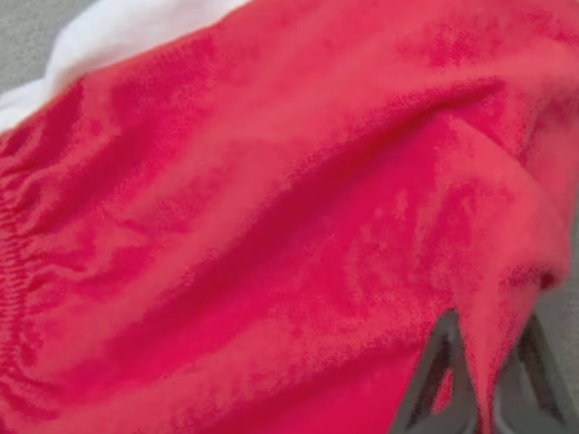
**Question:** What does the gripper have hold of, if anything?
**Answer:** A fold of red fabric

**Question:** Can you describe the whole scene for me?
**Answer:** A wrinkled red cloth, gathered along its left side, fills most of the view, with some white fabric showing at the upper left. A dark gripper at the lower right pinches a fold of the cloth. A plain grey surface shows at the corners.

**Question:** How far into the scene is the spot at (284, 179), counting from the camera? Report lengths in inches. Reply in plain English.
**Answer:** The camera sees the spot at (284, 179) at a depth of 5.5 inches.

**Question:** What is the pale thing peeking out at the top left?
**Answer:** A piece of white fabric

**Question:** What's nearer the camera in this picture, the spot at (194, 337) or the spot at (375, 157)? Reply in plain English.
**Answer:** Between the spot at (194, 337) and the spot at (375, 157), the lens is nearest to the spot at (375, 157).

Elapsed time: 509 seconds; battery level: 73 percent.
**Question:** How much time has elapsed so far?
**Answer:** The elapsed time is 509 seconds.

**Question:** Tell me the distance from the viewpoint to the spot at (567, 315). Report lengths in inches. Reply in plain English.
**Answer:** The spot at (567, 315) sits 4.4 inches from the camera.

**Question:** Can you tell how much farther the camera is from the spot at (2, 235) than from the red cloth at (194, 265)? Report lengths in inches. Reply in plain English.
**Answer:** The depth gap between the red cloth at (194, 265) and the farther spot at (2, 235) is 1.8 inches.

